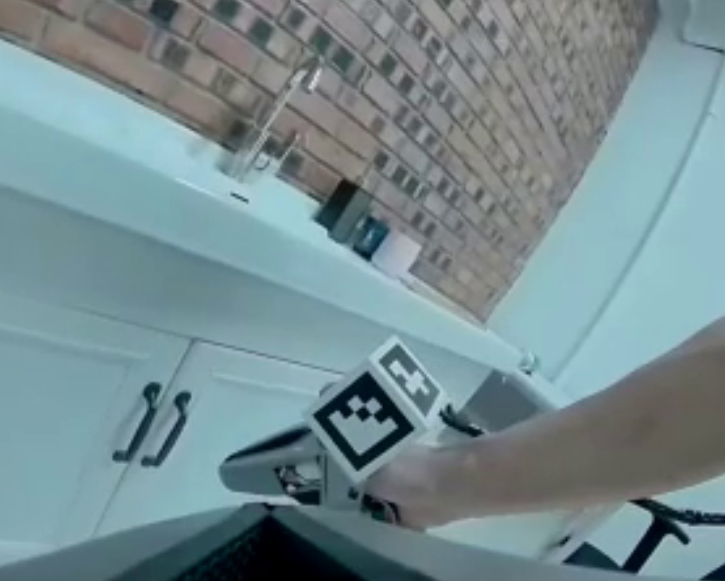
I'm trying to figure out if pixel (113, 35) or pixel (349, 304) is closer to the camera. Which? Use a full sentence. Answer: Out of pixel (113, 35) and pixel (349, 304), closest to the camera is pixel (349, 304).
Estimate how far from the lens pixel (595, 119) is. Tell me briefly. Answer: From the viewpoint of this photo, pixel (595, 119) is 152.3cm away.
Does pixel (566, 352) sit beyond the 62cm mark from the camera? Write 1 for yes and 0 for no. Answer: 1
